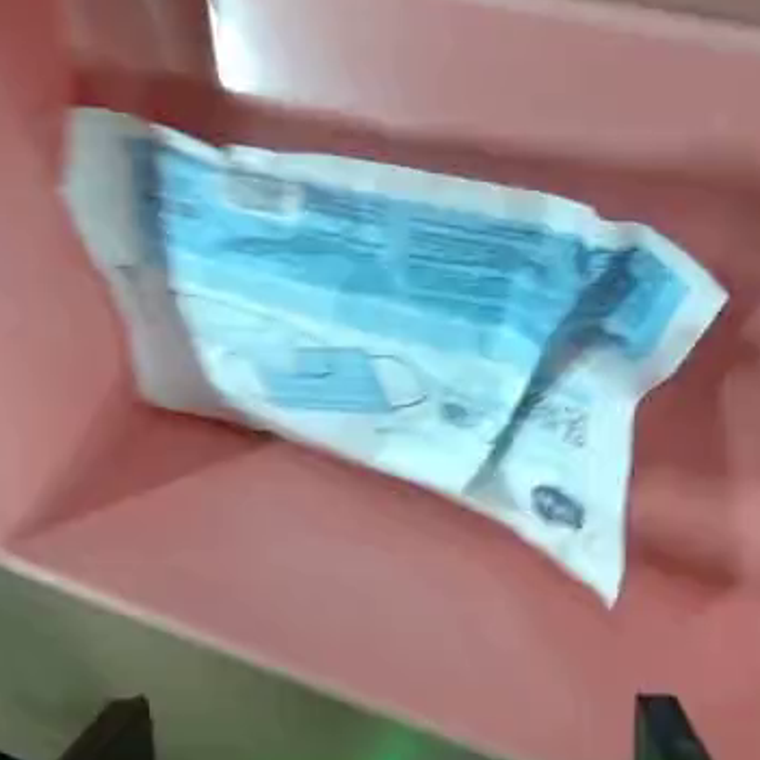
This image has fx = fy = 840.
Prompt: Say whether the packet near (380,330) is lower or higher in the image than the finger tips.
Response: The packet near (380,330) is higher in the image.

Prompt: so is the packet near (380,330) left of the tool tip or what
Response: Yep

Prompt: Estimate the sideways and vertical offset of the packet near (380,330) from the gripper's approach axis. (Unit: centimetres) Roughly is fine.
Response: It's 1cm to the left and 7cm up.

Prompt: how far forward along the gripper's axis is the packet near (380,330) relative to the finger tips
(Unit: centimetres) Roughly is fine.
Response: The packet near (380,330) is 14cm ahead.

